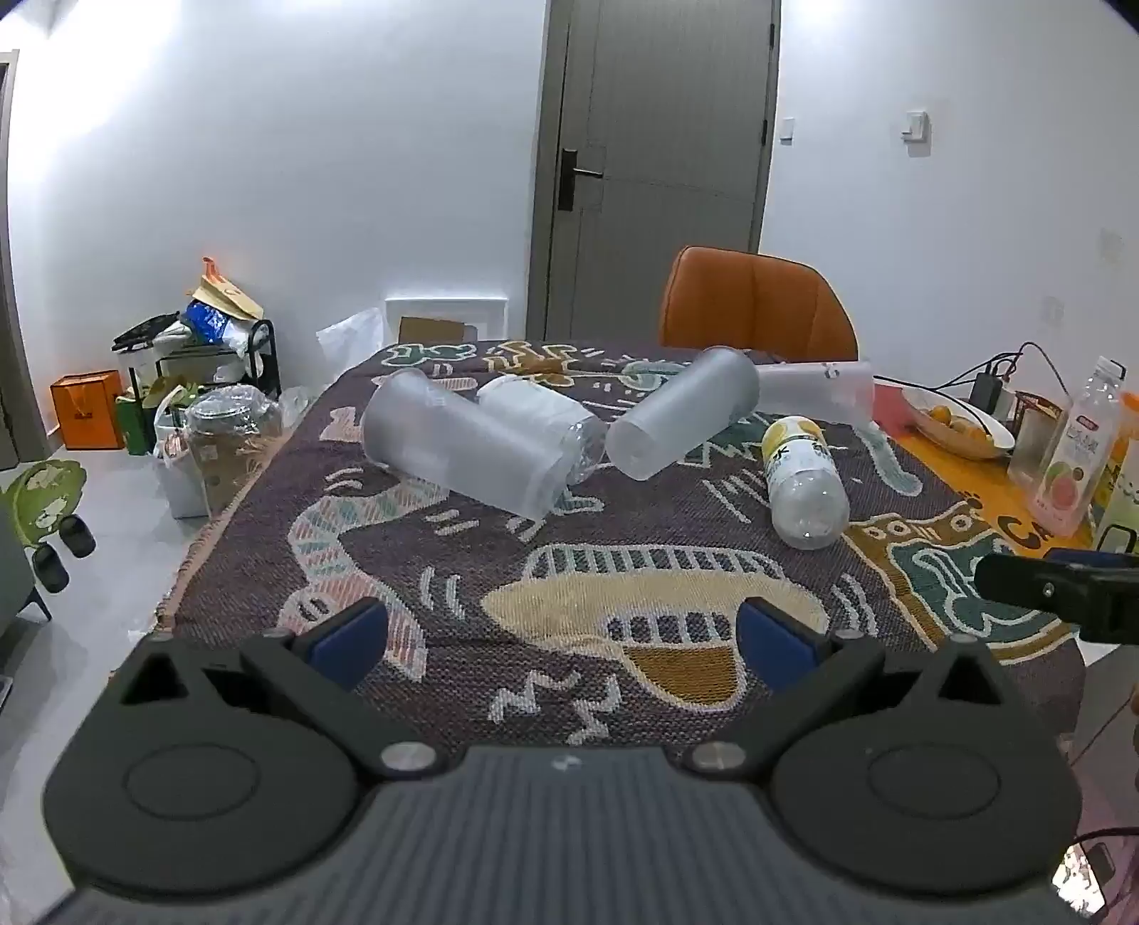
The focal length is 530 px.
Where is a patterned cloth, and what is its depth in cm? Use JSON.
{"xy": [591, 621], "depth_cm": 29.8}
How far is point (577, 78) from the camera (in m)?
1.450
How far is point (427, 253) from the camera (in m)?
1.715
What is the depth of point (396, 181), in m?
1.566
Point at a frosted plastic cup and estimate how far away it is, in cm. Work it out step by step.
Pixel: (421, 428)
Edge pixels: (450, 490), (480, 408)
Size in the image = sqrt((480 - 450)^2 + (490 - 408)^2) = 87 px
True size: about 6.4 cm
Depth = focal length * true size / size in the image = 530 * 6.4 / 87 = 39.0 cm
